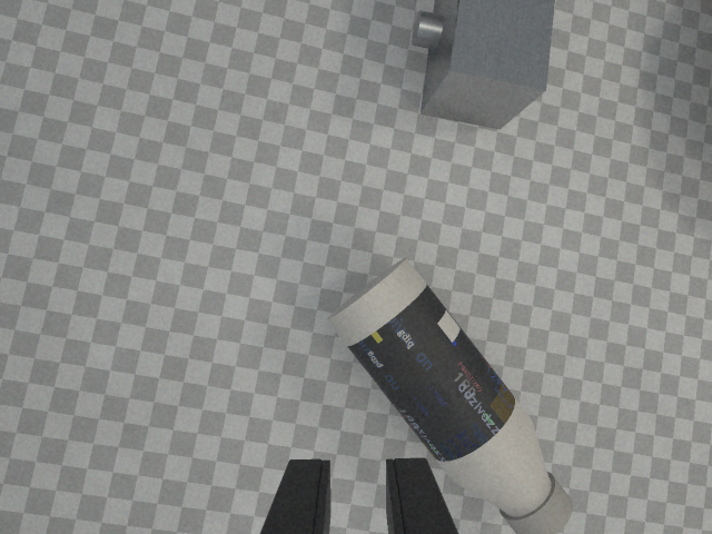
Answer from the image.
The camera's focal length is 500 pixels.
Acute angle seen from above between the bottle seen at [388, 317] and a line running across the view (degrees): 52
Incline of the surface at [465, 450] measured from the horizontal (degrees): 31
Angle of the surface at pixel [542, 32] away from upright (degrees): 90
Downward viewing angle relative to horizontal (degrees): 81
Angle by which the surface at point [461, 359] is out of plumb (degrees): 64
